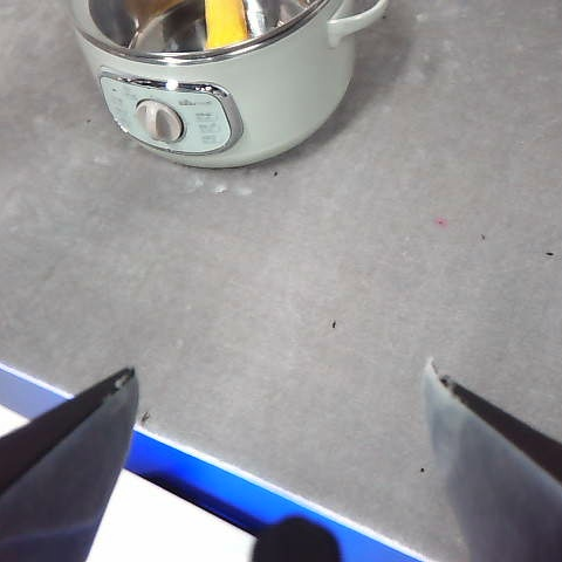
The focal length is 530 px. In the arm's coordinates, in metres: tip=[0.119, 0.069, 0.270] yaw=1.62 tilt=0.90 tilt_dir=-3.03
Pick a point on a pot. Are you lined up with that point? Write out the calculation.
Pot: at (237, 104)
Going straight down, the gripper lands at: (317, 510)
Error right in the picture ≈ -0.053 m
Error up in the picture ≈ 0.279 m
Picture right, in the arm's axes = (cos(yaw), sin(yaw)) = (cos(1.62), sin(1.62)) = (-0.049, 0.999)
Picture up, in the arm's axes = (-sin(yaw), cos(yaw)) = (-0.999, -0.049)
Move = error right × picture right + error up × picture up = -0.053 × (-0.049, 0.999) + 0.279 × (-0.999, -0.049) = (-0.276, -0.067) m
New position = tip + move = (0.119, 0.069) + (-0.276, -0.067) = (-0.157, 0.002) m
Length of the move = √((-0.276)² + (-0.067)²) = 0.284 m
Lined up (within 0.02 m)? 0.284 ≥ 0.02, so no
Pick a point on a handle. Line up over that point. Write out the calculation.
Handle: at (343, 26)
Going straight down, the gripper lands at: (317, 510)
Error right in the picture ≈ 0.031 m
Error up in the picture ≈ 0.329 m
Picture right, in the arm's axes = (cos(yaw), sin(yaw)) = (cos(1.62), sin(1.62)) = (-0.049, 0.999)
Picture up, in the arm's axes = (-sin(yaw), cos(yaw)) = (-0.999, -0.049)
Move = error right × picture right + error up × picture up = 0.031 × (-0.049, 0.999) + 0.329 × (-0.999, -0.049) = (-0.330, 0.015) m
New position = tip + move = (0.119, 0.069) + (-0.330, 0.015) = (-0.211, 0.084) m
Length of the move = √((-0.330)² + 0.015²) = 0.330 m
Lined up before the move (within 0.02 m)? 0.330 ≥ 0.02, so no
